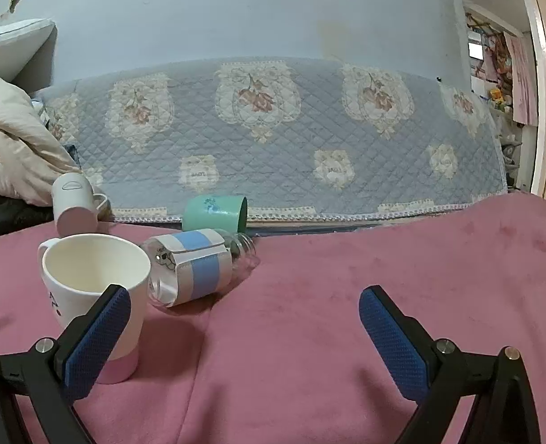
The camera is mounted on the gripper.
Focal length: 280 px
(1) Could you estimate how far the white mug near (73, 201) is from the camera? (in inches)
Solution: Depth: 13.6 inches.
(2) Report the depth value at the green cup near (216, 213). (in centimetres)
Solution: Roughly 38.8 centimetres from the viewpoint.
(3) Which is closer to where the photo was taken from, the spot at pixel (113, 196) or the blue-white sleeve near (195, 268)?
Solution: That's the blue-white sleeve near (195, 268).
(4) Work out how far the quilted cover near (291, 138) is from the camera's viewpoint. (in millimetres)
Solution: 574 millimetres, roughly.
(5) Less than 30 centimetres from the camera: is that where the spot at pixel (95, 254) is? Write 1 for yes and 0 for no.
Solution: 1
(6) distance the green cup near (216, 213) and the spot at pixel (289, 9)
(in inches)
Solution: Estimated: 23.6 inches.
